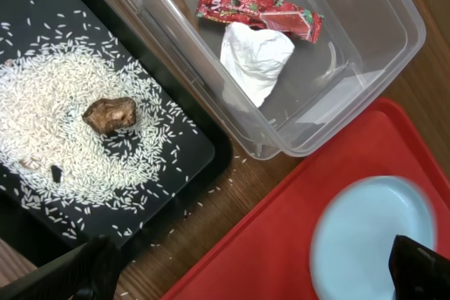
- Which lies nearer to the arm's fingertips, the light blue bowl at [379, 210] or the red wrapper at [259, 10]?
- The red wrapper, it's closer.
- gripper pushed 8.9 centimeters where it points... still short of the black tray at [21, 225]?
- Yes
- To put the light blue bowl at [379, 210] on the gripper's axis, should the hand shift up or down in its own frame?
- The gripper should go down.
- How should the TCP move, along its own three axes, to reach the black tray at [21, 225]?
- Shift 20.6 centimeters to the left, 9.6 centimeters down and 12.1 centimeters forward.
